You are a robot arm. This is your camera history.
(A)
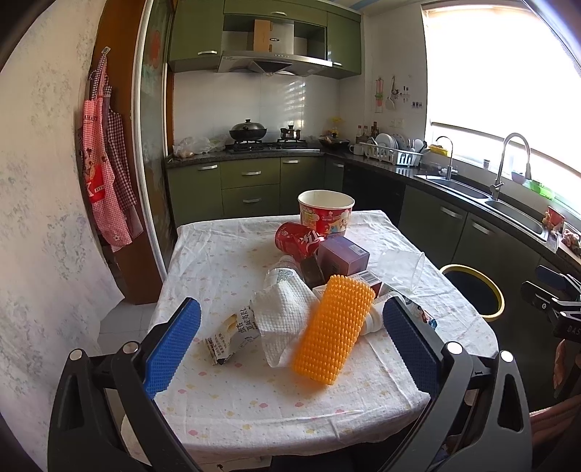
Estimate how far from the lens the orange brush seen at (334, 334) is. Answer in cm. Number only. 25.0
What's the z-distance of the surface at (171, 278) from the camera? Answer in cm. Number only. 40.5
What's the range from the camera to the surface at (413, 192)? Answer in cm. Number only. 102.0
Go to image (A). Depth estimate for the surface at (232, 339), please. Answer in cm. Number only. 25.1
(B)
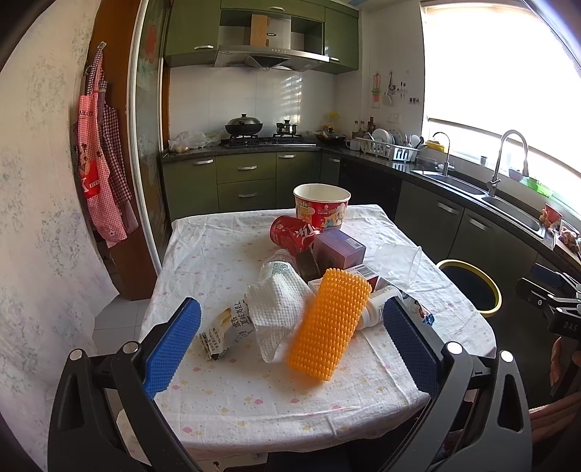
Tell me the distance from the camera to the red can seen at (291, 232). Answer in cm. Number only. 43.1
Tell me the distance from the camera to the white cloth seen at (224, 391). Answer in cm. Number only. 21.2
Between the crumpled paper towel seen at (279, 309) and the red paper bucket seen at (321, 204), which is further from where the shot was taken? red paper bucket
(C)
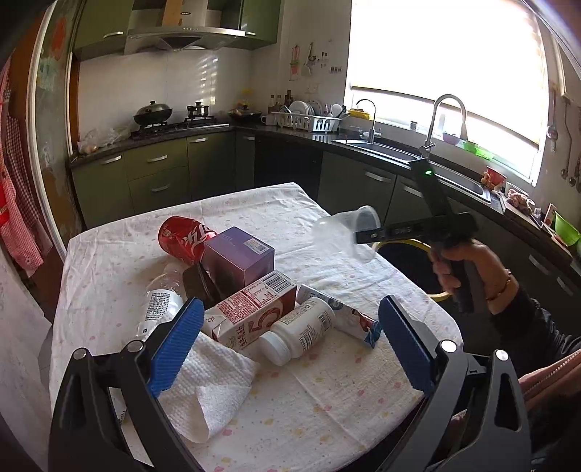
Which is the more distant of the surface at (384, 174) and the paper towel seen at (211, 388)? surface at (384, 174)
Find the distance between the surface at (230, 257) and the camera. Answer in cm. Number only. 25.3
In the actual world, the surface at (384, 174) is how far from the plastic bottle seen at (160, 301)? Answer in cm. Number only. 90.7
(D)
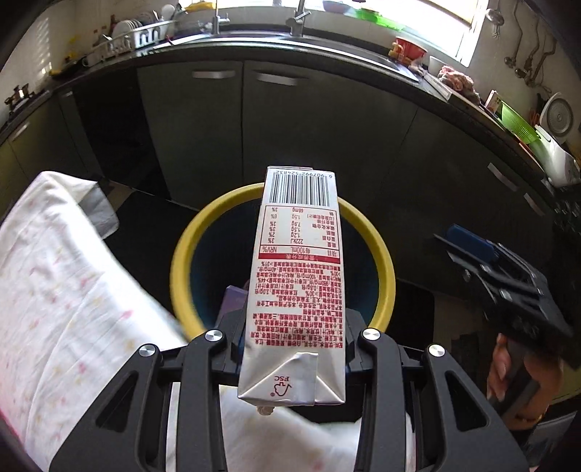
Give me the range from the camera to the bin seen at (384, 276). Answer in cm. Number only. 22.4
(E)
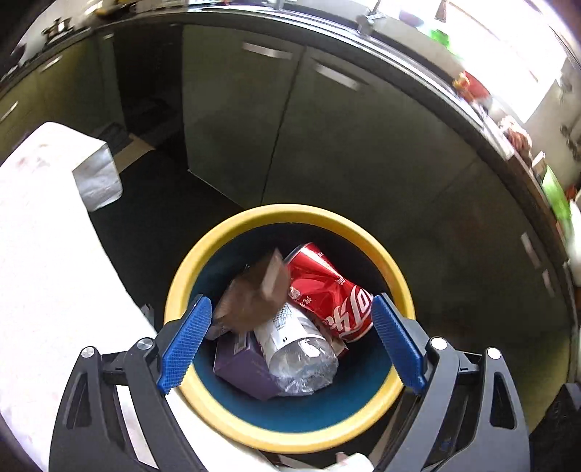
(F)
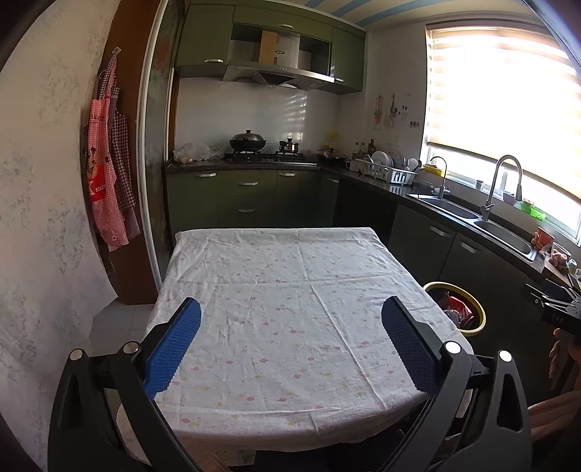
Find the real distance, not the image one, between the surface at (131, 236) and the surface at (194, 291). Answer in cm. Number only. 89.1
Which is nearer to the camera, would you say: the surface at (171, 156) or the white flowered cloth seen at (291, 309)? white flowered cloth seen at (291, 309)
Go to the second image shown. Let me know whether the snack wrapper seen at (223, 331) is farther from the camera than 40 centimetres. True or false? False.
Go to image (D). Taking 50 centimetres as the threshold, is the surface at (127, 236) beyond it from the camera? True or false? True.
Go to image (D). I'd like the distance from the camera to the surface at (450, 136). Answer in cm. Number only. 37.0
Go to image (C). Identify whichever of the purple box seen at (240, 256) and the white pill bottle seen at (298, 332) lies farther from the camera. purple box
